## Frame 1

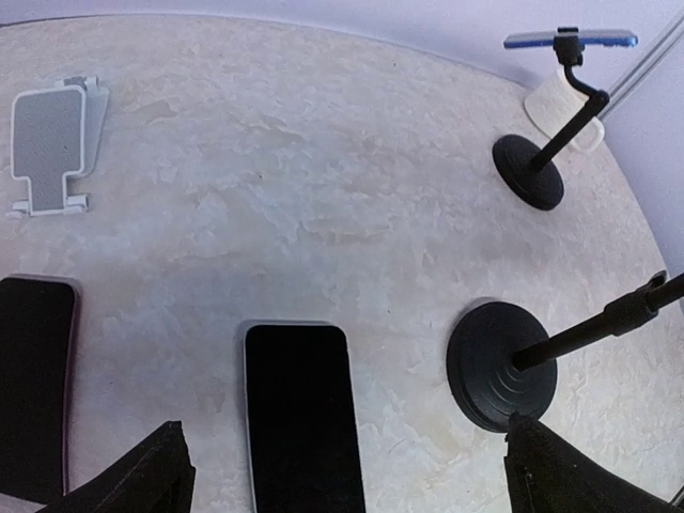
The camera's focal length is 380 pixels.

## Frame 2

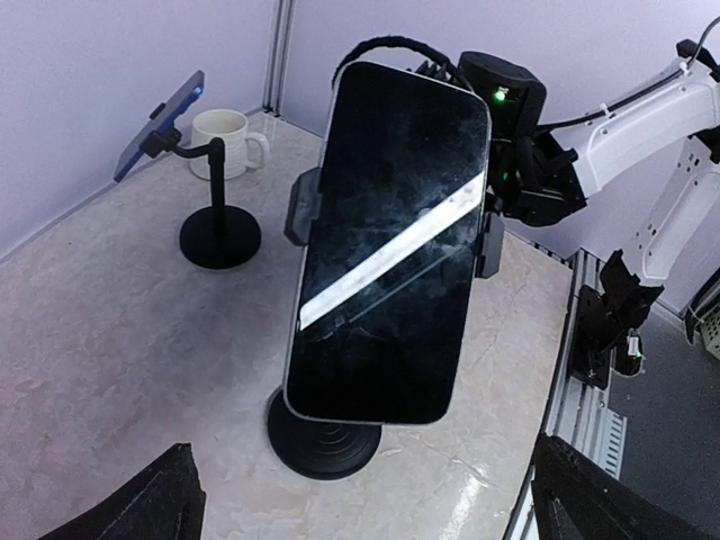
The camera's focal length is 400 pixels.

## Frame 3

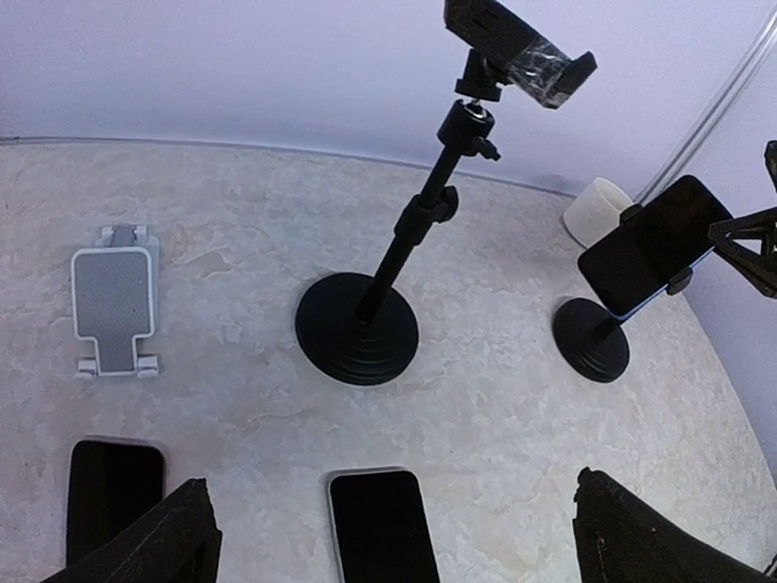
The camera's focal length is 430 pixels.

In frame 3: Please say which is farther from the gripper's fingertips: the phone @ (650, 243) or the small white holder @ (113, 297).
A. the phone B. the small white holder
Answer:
A
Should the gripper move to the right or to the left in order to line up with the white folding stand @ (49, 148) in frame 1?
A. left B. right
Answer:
A
